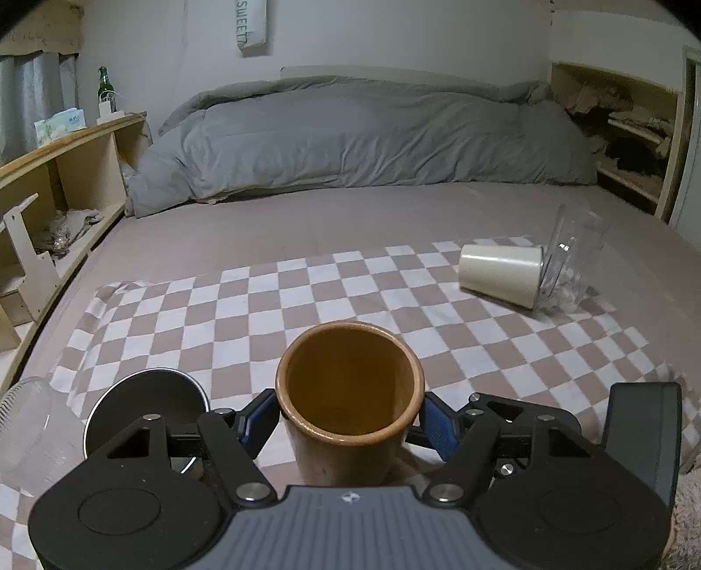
Operator: The spot at pixel (x=503, y=311) is how far from the camera, in millimeters? Roughly is fine. Answer in a sentence.
Robot: Relative to the camera, the spot at pixel (x=503, y=311) sits at a depth of 382 millimeters.
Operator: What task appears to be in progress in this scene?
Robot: The gripper appears to be picking up or moving a cup.
Operator: Which is nearer to the camera, would you say: the spot at pixel (x=128, y=147) or the checkered cloth near (x=307, y=298)? Answer in a sentence.
Robot: Measured from the camera, the closer of the spot at pixel (x=128, y=147) and the checkered cloth near (x=307, y=298) is the checkered cloth near (x=307, y=298).
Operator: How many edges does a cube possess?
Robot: Twelve edges
Operator: How much distance separates the camera from the spot at pixel (x=489, y=159), in millimeters? Roughly is fine. Answer in a sentence.
Robot: In camera coordinates, the spot at pixel (x=489, y=159) has a depth of 1019 millimeters.
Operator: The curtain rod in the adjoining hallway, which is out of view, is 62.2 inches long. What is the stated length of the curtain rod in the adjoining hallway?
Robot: The curtain rod is stated to be 62.2 inches long.
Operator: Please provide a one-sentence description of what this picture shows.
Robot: A black gripper holds a cup with a brown interior above a checkered cloth spread on a bed, with other cups lying nearby, a grey blanket at the back and shelves on both sides.
Operator: What distance separates the spot at pixel (x=219, y=296) from the camera, in millimeters? Roughly is fine. Answer in a sentence.
Robot: In camera coordinates, the spot at pixel (x=219, y=296) has a depth of 400 millimeters.
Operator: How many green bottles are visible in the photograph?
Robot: There is one green bottle visible.
